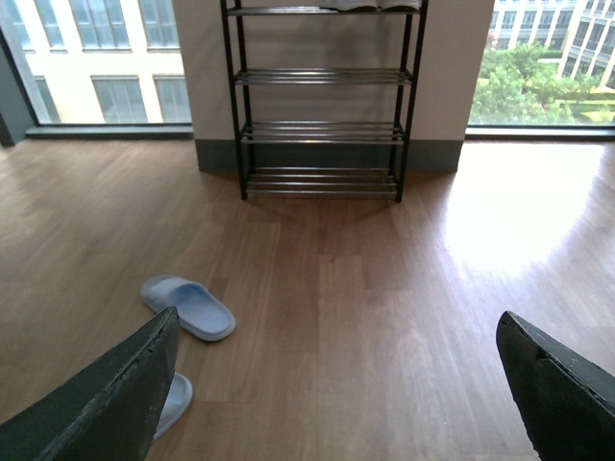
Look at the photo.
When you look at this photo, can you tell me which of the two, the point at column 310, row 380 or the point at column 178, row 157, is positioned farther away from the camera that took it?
The point at column 178, row 157.
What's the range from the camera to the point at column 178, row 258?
96 centimetres.
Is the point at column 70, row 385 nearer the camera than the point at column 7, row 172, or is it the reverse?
The point at column 70, row 385.
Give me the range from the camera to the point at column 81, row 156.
157 centimetres.
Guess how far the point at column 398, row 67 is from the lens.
119 centimetres.
